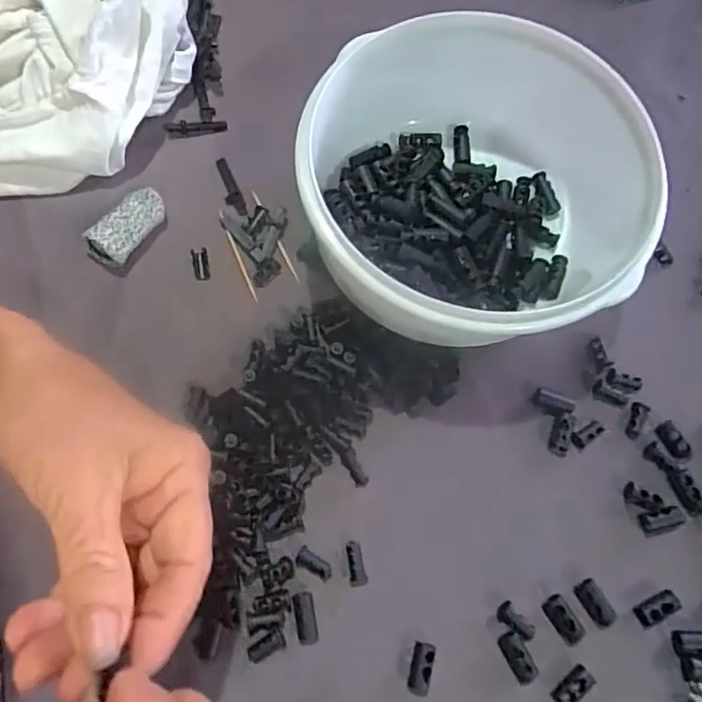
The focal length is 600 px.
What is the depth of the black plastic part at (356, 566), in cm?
27.9
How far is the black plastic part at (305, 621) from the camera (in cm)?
26.9
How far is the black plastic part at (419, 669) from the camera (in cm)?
26.3
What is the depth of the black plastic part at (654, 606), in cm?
26.8
